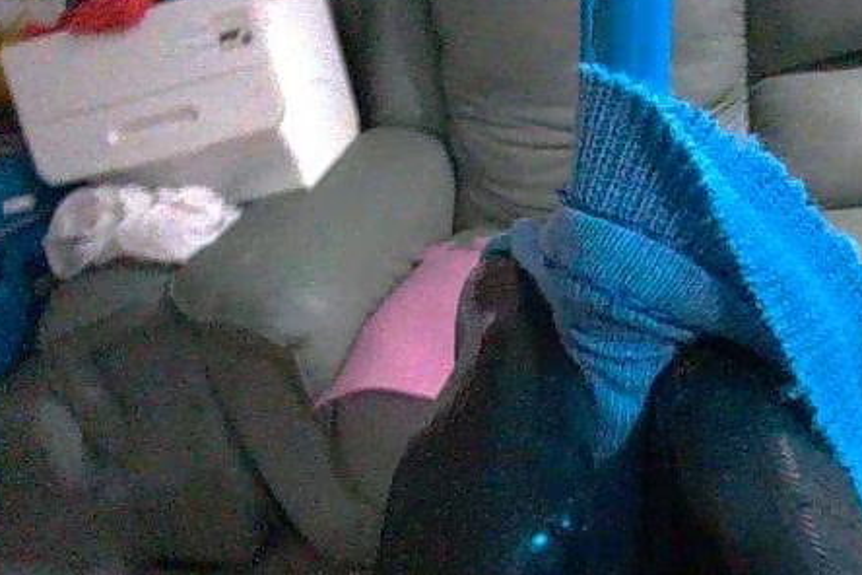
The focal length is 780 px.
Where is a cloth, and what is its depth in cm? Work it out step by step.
Location: (101, 222)
Edges: (46, 236), (236, 211)
Span in the image = √((236 − 46)² + (236 − 211)²) = 192 px
Physical span ≈ 24.0 cm
Distance = focal length × physical span ÷ span in the image = 780 × 24.0 ÷ 192 = 97.5 cm
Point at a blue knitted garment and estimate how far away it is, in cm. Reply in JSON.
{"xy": [684, 236], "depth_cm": 6.6}
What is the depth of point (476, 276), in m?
0.088
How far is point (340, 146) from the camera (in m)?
1.253
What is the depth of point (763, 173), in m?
0.073
